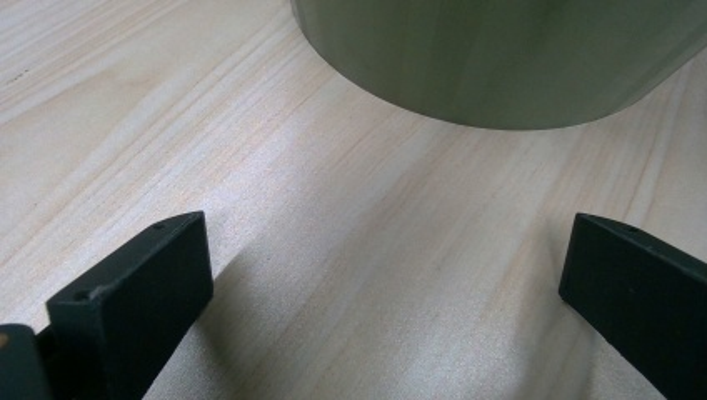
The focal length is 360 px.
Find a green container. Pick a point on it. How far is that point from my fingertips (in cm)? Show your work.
Where the fingertips would meet: at (384, 224), depth ~ 11.4 cm
Green container: at (502, 64), depth ~ 9.6 cm
Ahead = object depth - fingertip depth = 9.6 - 11.4 = -1.8 cm
Right of the fingertips ~ 3.0 cm
Down from the fingertips ~ -4.4 cm
Straight-line distance = sqrt(ahead**2 + right**2 + down**2) = sqrt((-1.8)**2 + 3.0**2 + (-4.4)**2) = 5.6 cm
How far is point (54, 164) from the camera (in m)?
0.115
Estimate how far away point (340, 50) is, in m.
0.123
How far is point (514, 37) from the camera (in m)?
0.088
